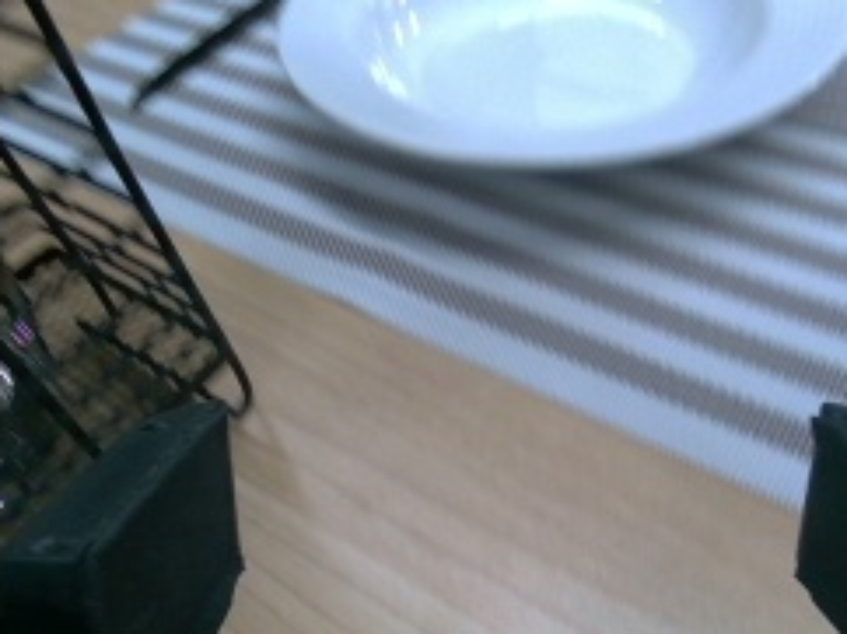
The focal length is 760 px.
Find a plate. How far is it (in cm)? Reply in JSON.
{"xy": [491, 75], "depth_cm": 30.5}
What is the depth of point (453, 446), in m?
0.21
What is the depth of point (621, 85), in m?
0.29
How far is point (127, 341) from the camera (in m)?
0.24
